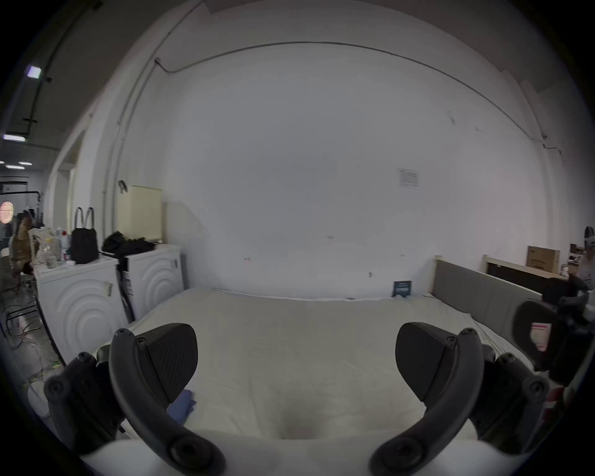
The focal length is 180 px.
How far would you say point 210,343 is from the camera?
649mm

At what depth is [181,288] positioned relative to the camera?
4.225ft

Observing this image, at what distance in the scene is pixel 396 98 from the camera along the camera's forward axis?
1156 mm

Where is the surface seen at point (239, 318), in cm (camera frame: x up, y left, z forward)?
(-45.6, 33.4, 91.1)

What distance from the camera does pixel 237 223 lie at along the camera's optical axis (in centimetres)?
136.7

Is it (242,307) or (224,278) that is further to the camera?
(224,278)

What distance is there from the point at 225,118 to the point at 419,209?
1.913 m

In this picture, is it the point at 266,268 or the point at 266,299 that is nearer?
the point at 266,299

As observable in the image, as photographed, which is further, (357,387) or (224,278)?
(224,278)

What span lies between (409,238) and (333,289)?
75.6 centimetres

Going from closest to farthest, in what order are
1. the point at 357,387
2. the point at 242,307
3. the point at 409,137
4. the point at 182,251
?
the point at 357,387
the point at 242,307
the point at 409,137
the point at 182,251

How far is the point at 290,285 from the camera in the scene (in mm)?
1365

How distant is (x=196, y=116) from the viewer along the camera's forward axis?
52.02 inches

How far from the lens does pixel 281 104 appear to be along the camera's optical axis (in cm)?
126.0

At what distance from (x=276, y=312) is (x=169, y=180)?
1.596 meters

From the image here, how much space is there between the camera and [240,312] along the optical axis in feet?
3.195

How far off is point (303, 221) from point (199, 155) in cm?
115.3

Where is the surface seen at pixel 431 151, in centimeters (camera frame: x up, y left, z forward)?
(80.7, -123.0, 118.1)

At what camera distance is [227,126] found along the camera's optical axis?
1.312m

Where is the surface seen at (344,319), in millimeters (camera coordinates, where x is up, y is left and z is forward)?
(-478, -273, 947)

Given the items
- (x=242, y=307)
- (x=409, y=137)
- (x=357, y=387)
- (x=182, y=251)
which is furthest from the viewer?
(x=182, y=251)

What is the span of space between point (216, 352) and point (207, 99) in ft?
7.048

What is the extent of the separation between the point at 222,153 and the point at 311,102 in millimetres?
904
